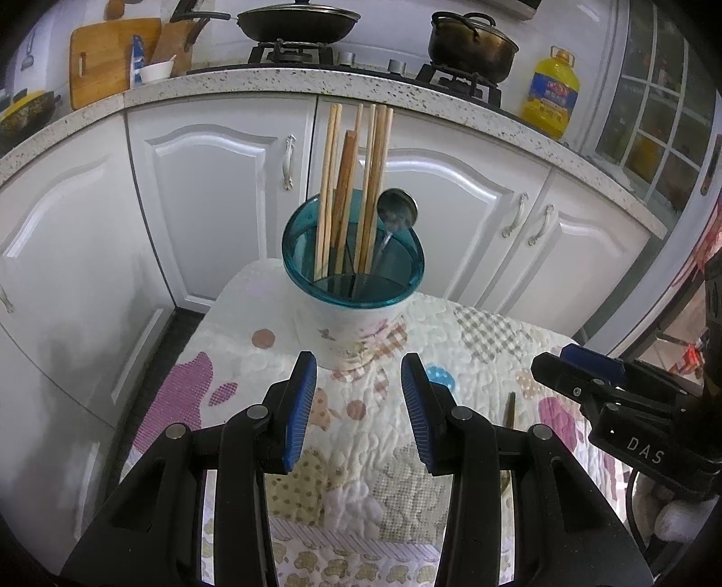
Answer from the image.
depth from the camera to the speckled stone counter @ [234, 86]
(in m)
0.326 m

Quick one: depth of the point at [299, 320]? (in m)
0.242 m

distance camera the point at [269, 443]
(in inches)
2.6 in

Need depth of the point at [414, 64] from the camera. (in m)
0.682 m

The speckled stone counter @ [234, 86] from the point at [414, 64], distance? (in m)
0.683 m

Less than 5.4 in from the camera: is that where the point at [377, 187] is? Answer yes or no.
no

